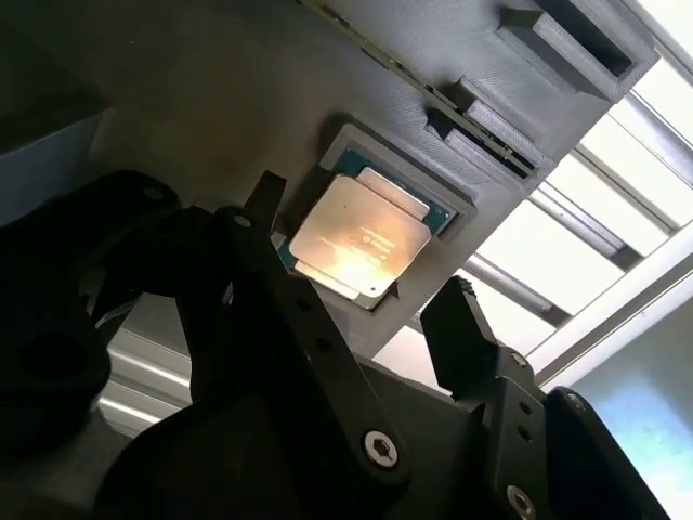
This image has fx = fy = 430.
From the look of it, pixel <63, 168> is five inches from the camera.
From the look of it, pixel <632, 40> is five inches from the camera.
From the look of it, pixel <126, 72> is five inches from the camera.
From the look of it, pixel <168, 131> is six inches from the camera.
From the look of it, pixel <637, 284> is eight inches from the camera.
